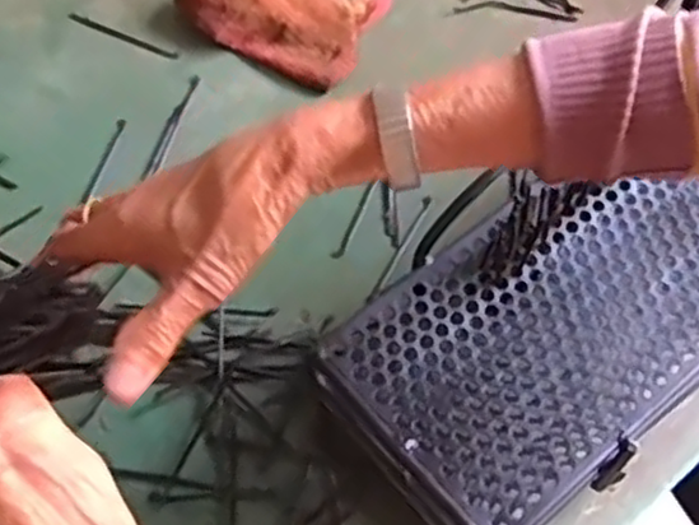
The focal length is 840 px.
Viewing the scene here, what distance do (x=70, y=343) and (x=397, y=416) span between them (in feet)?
0.561

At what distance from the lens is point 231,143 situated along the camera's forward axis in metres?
0.359

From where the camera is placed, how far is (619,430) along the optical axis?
17.10 inches

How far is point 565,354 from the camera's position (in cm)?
46.5

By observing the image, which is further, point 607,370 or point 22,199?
point 22,199

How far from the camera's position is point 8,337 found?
39.2 centimetres

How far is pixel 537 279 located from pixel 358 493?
0.540 ft

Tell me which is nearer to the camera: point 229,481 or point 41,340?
point 41,340

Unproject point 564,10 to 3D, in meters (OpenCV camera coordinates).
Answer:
(0.187, -0.218, 0.720)

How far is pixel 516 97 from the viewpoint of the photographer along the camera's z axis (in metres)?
0.345

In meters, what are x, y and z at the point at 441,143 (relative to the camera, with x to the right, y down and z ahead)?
(0.039, -0.051, 0.355)

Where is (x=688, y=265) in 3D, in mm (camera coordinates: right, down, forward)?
(198, 2, 490)

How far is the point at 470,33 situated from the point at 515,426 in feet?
1.265

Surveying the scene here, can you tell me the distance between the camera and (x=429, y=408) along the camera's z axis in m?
0.451

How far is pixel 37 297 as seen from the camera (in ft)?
1.310

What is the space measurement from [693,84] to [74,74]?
52.1 centimetres

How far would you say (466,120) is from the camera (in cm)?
35.0

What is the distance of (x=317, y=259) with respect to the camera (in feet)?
1.939

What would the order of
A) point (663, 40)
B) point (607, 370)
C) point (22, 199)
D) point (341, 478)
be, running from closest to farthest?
point (663, 40)
point (607, 370)
point (341, 478)
point (22, 199)

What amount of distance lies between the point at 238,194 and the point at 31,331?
0.126m

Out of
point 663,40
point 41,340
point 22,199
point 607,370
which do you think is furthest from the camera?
point 22,199

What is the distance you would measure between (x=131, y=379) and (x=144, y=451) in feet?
0.567

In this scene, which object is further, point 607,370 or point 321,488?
point 321,488
